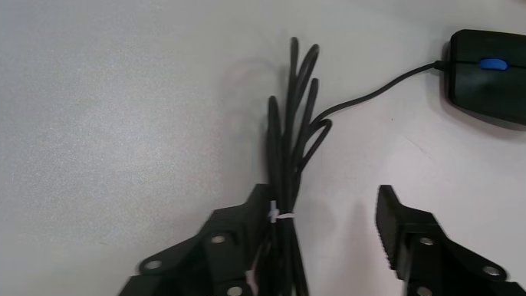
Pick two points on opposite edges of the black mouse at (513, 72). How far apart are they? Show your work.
Actual span ~ 5.5 cm
Opposite edges: (502, 119), (522, 35)
Span in the image = sqrt((522 - 502)**2 + (119 - 35)**2) = 86 px
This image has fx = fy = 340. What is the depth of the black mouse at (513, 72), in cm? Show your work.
Distance from the camera = focal length * actual span / span in the image = 340 * 5.5 / 86 = 21.7 cm
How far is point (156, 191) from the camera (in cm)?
16.6
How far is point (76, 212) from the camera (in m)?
0.157
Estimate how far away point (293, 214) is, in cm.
18.0
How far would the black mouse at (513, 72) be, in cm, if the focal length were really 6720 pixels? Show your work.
Distance from the camera = focal length * actual span / span in the image = 6720 * 5.5 / 86 = 429.8 cm
